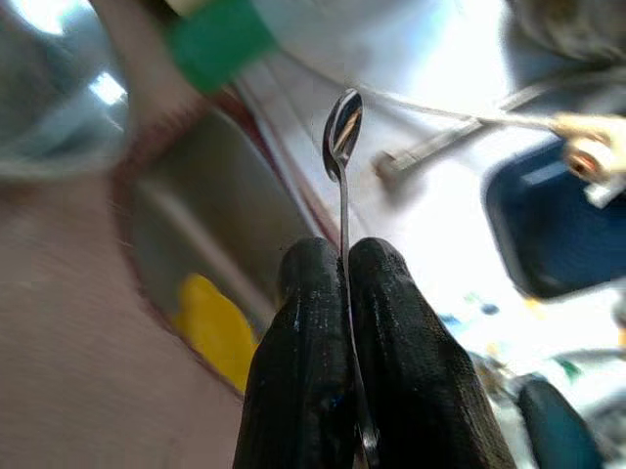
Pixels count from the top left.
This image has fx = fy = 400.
camera range to the spot at pixel x=197, y=451: 16.0 cm
the spot at pixel x=592, y=192 depth from viewpoint: 38.1 cm
farther from lens, the spot at pixel x=250, y=28 or the spot at pixel x=480, y=124: the spot at pixel x=480, y=124
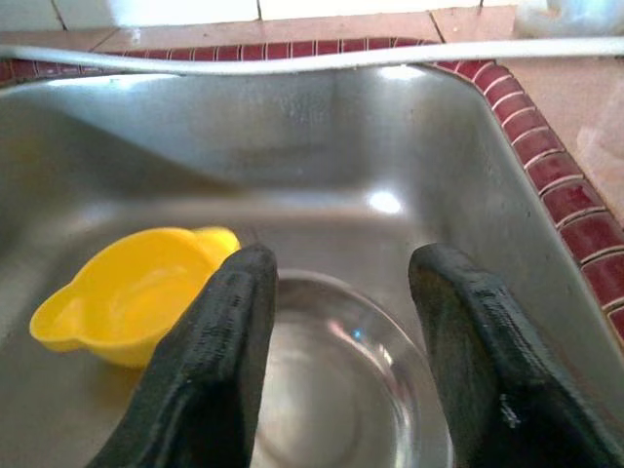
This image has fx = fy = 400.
camera range to the spot at pixel x=447, y=205: 28.3 cm
the spot at pixel x=513, y=76 depth from viewpoint: 23.6 cm
farther from lens, the spot at pixel x=240, y=55 or the spot at pixel x=169, y=174: the spot at pixel x=169, y=174
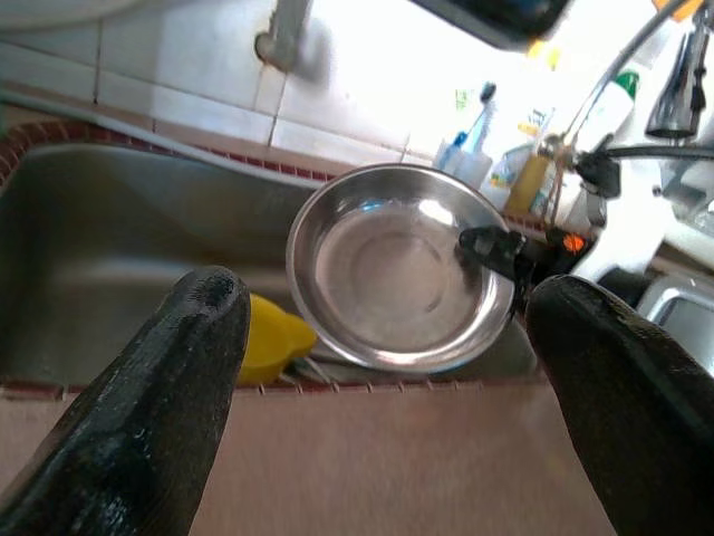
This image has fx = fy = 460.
camera range to the spot at pixel x=498, y=236: 31.1 cm
the spot at pixel x=269, y=388 depth from viewpoint: 21.0 cm
farther from lens, the spot at pixel x=376, y=198 or the spot at pixel x=290, y=80: the spot at pixel x=290, y=80
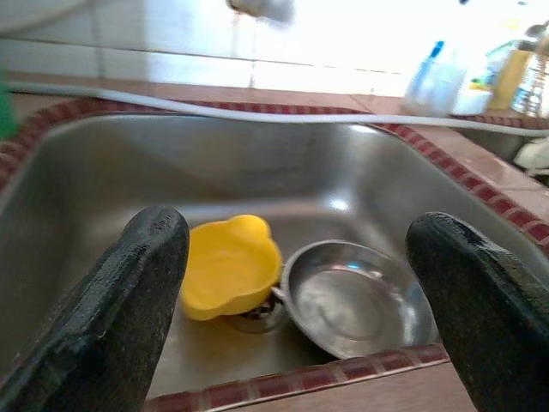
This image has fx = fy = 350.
camera range to the spot at pixel x=146, y=90: 39.8 cm
the spot at pixel x=489, y=15 depth from viewpoint: 44.1 cm
farther from lens, the spot at pixel x=324, y=43 or the spot at pixel x=385, y=321: the spot at pixel x=324, y=43
